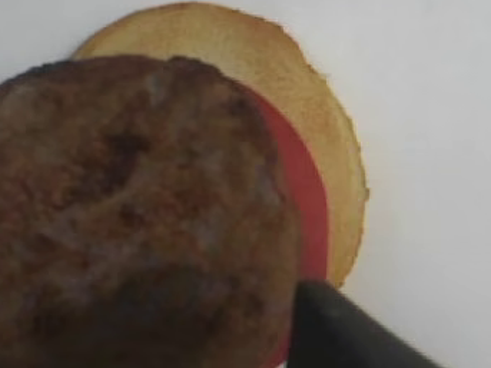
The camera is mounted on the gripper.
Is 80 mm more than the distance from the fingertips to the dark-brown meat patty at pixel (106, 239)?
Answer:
Yes.
